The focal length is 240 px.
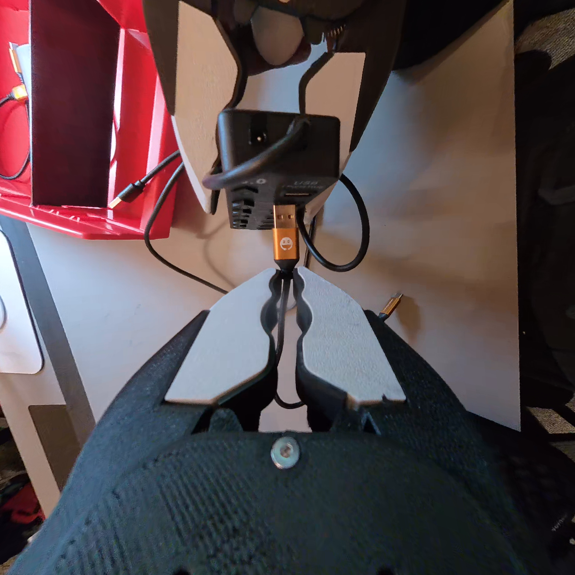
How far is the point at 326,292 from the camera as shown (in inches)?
4.16

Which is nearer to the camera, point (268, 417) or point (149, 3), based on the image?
point (149, 3)

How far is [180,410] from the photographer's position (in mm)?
61

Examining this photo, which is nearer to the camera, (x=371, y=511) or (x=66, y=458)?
(x=371, y=511)

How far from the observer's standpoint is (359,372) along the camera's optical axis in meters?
0.071

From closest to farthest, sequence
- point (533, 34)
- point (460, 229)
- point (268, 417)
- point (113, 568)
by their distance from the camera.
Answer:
point (113, 568) < point (460, 229) < point (268, 417) < point (533, 34)

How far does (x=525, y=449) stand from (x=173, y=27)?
0.406m

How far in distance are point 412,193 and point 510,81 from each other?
105mm

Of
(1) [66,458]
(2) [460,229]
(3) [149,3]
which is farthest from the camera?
(1) [66,458]

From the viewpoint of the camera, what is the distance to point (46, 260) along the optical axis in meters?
0.335

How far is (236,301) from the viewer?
99mm

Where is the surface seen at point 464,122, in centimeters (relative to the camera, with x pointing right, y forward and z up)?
(15.2, 20.7, 14.1)

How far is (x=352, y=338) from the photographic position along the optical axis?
0.083 m

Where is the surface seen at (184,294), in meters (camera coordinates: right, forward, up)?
(-0.128, 0.300, -0.008)

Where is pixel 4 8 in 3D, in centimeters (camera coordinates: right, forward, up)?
(-31.6, 27.0, 31.2)

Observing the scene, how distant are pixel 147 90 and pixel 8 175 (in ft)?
0.747

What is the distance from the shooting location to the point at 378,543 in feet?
0.128

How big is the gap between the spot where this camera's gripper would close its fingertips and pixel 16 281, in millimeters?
443

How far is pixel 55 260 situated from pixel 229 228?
10.37 inches

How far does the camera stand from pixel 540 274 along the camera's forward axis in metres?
0.211

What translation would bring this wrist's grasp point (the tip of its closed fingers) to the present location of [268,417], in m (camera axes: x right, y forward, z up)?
(-0.024, 0.165, -0.176)

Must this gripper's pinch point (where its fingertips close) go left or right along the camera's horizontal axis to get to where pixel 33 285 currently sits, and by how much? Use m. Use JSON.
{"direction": "left", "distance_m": 0.366}

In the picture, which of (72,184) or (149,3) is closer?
(149,3)

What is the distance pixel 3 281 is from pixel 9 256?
4.4 cm

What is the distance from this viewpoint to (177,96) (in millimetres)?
114

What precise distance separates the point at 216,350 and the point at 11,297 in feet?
1.562

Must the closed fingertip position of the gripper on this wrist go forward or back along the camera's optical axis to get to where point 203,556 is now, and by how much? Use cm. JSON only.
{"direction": "back", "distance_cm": 10.7}
